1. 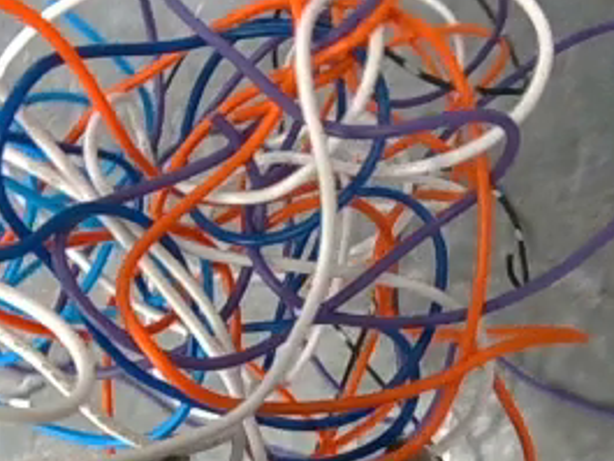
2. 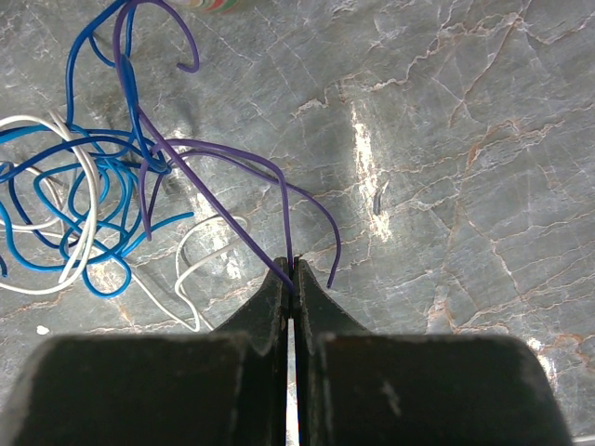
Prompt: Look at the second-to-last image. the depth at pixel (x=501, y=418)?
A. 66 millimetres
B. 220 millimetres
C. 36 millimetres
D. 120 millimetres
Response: B

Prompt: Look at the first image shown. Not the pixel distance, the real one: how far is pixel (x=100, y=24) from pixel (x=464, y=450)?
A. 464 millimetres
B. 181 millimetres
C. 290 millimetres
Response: B

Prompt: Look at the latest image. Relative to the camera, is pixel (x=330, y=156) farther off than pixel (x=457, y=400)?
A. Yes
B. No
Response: A

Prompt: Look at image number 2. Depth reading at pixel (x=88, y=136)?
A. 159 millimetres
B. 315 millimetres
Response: A

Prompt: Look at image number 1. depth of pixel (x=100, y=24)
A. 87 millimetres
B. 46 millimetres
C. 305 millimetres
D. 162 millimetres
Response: C

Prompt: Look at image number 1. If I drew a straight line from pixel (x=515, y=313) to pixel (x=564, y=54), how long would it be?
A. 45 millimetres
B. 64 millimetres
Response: B

